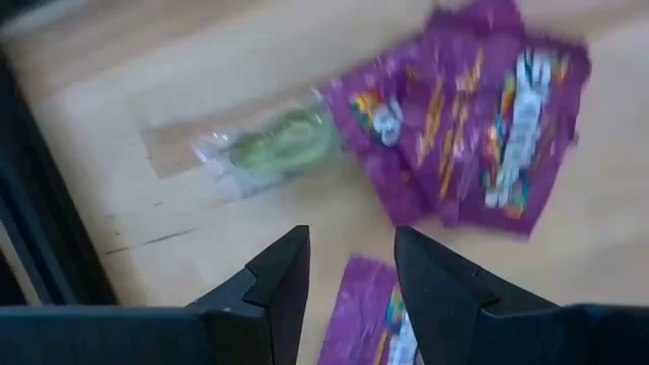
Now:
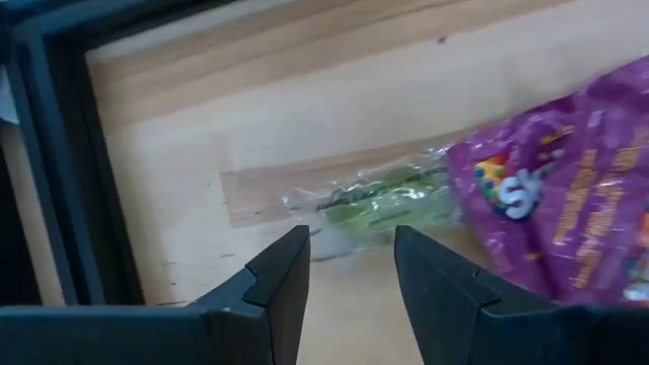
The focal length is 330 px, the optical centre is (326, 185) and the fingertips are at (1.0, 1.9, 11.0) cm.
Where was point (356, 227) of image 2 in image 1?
[257, 167]
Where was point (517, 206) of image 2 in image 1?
[389, 133]
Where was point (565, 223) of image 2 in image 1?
[428, 144]
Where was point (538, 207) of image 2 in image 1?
[405, 134]
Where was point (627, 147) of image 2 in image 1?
[469, 73]
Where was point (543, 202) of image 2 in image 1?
[408, 128]
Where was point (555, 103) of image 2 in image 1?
[415, 38]
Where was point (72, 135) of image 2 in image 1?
out of view
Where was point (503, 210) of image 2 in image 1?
[378, 138]
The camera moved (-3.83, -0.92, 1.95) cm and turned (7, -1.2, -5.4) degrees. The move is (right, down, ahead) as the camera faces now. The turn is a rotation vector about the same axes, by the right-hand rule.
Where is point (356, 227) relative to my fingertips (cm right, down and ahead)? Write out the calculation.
Same point in image 1: (257, 167)
Lens distortion: small
Corrected for the turn = (257, 167) rotated by (-7, 1.2, 5.4) degrees = (264, 201)
Shift in x = 264 - 356 = -92 px
Pixels from centre = 264 - 326 = -62 px
Depth = (focal length * move right - pixels from centre * move ahead) / shift = (330 * (-3.83) - (-62) * 1.95) / (-92) = (-1263.9 - (-120.9)) / (-92) = -1143 / (-92) = 12.4 cm
Right of the camera = (x - centre x) * depth / focal length = (356 - 326) * 12.4 / 330 = 1.1 cm
Down from the camera = (y - centre y) * depth / focal length = (227 - 185) * 12.4 / 330 = 1.6 cm
Offset = (right, down, depth) - fingertips = (1.1, 1.6, 12.4) - (1.0, 1.9, 11.0) = (0.1, -0.3, 1.4) cm
Between the fingers? maybe
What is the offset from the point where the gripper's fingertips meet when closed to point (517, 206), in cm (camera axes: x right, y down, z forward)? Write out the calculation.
Same point in image 1: (389, 133)
Lens distortion: small
Corrected for the turn = (389, 133) rotated by (-7, 1.2, 5.4) degrees = (398, 180)
Shift in x = 398 - 517 = -119 px
Pixels from centre = 398 - 326 = 72 px
Depth = (focal length * move right - pixels from centre * move ahead) / shift = (330 * (-3.83) - 72 * 1.95) / (-119) = (-1263.9 - 140.4) / (-119) = -1404.3 / (-119) = 11.8 cm
Right of the camera = (x - centre x) * depth / focal length = (517 - 326) * 11.8 / 330 = 6.8 cm
Down from the camera = (y - centre y) * depth / focal length = (206 - 185) * 11.8 / 330 = 0.8 cm
Offset = (right, down, depth) - fingertips = (6.8, 0.8, 11.8) - (1.0, 1.9, 11.0) = (5.8, -1.1, 0.8) cm
Between the fingers? no
